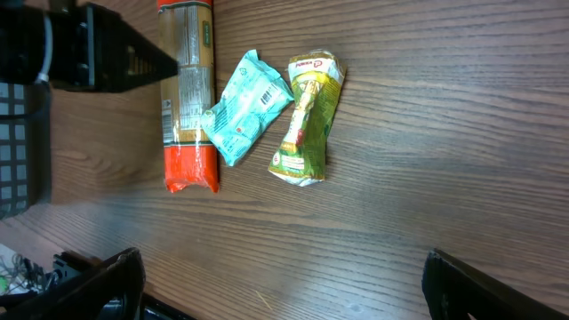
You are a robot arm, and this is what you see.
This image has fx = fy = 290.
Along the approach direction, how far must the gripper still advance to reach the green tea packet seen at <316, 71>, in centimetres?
Roughly 22.1 cm
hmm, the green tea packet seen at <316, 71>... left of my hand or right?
Right
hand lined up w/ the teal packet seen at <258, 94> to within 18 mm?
No
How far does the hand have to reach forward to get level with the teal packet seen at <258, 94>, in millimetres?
Roughly 268 mm
